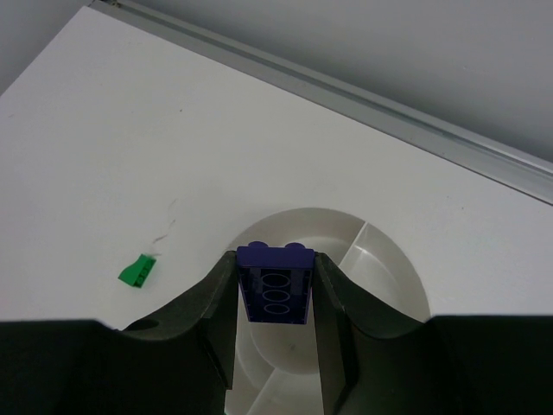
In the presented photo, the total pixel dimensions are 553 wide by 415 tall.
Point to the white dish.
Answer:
(390,259)

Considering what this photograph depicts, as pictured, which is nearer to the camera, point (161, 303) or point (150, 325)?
point (150, 325)

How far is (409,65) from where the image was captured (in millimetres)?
330

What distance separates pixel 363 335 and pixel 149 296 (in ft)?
1.04

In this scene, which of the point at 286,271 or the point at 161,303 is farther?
the point at 161,303

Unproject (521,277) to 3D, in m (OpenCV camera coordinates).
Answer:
(0.200, 0.055, 0.281)

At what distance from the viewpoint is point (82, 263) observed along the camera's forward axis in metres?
0.36

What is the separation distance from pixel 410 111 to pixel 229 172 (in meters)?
0.21

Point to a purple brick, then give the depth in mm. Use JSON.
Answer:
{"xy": [276, 290], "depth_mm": 148}

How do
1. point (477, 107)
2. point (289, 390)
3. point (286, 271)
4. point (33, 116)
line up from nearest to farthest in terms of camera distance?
1. point (286, 271)
2. point (289, 390)
3. point (477, 107)
4. point (33, 116)

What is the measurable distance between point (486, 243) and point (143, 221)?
1.105 feet

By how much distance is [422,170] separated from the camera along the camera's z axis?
0.33 m

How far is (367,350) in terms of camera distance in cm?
5.7

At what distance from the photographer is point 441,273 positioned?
11.56 inches

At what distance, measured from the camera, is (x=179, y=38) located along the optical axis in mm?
463

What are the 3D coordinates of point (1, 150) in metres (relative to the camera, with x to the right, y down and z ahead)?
(-0.369, -0.081, 0.440)

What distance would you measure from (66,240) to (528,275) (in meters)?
0.46

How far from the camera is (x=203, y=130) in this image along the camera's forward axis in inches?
15.40

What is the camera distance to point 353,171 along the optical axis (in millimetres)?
341
